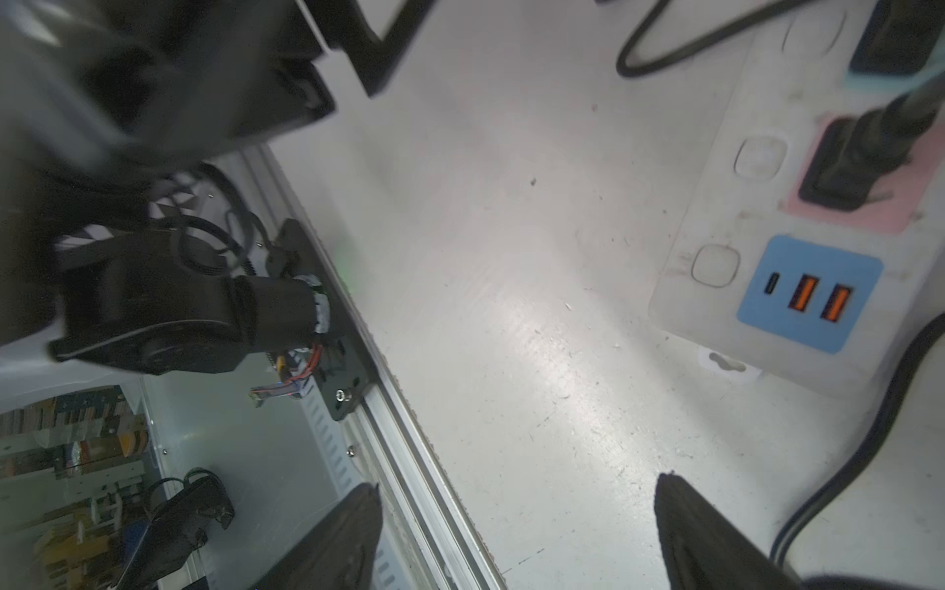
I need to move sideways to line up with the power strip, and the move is 12 cm right.
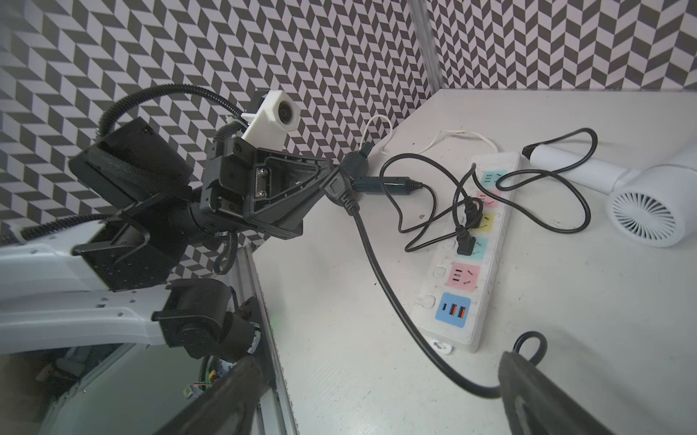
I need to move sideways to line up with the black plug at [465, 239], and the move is 12 cm right.
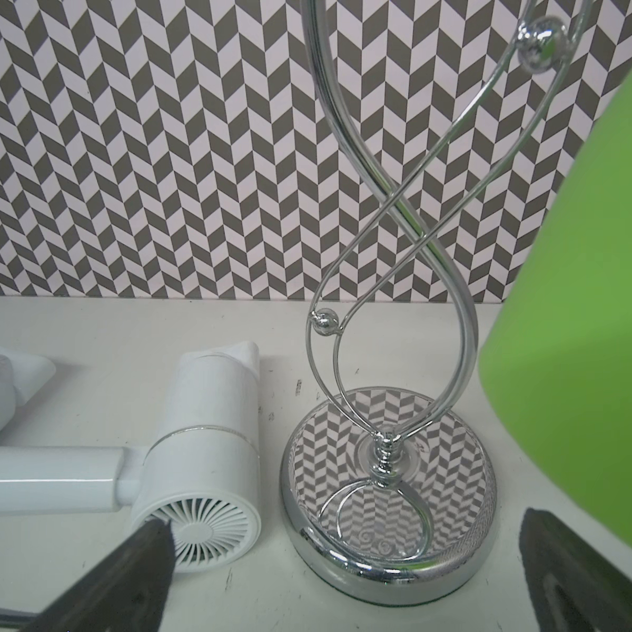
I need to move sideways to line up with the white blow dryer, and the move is 7 cm left.
